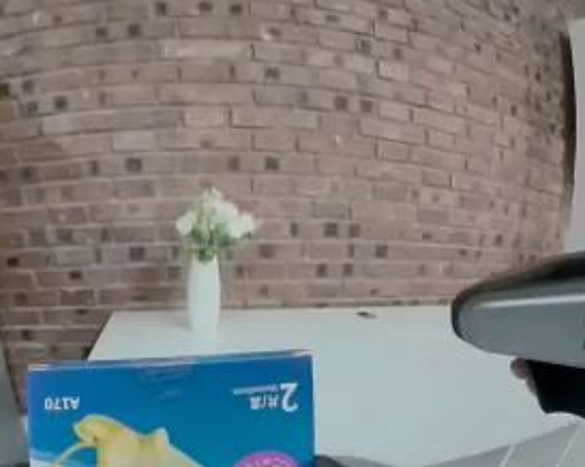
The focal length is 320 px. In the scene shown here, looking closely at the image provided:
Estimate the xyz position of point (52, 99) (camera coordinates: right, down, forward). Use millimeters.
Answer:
(-577, -384, 680)

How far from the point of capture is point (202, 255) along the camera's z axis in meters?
0.68

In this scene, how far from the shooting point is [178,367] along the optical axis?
0.07 meters

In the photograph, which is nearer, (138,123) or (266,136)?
(138,123)

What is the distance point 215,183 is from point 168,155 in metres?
0.14

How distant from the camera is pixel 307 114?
0.93m

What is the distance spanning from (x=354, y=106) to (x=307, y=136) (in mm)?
174

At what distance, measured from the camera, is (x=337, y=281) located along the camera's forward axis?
3.365 ft

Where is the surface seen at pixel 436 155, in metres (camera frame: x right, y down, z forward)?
(0.464, -0.256, 1.095)

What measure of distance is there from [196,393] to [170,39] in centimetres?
93.0

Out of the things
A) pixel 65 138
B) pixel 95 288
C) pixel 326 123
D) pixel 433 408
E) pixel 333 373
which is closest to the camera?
pixel 433 408

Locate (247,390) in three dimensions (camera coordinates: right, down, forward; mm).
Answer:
(-11, 43, 82)

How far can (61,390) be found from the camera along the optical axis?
0.190 ft

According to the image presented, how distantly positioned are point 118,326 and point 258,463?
780 millimetres

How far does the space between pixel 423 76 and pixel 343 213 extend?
1.690 ft

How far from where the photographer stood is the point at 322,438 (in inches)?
17.11

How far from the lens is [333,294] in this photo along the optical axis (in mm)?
1027

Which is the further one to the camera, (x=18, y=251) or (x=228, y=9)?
(x=228, y=9)

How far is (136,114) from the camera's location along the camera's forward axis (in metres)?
0.77

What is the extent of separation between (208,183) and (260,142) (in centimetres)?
17.6

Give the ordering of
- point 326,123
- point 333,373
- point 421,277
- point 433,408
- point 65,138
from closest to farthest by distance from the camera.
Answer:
1. point 433,408
2. point 333,373
3. point 65,138
4. point 326,123
5. point 421,277

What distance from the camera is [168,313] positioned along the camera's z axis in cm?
82.4

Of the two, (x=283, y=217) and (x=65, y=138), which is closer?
(x=65, y=138)
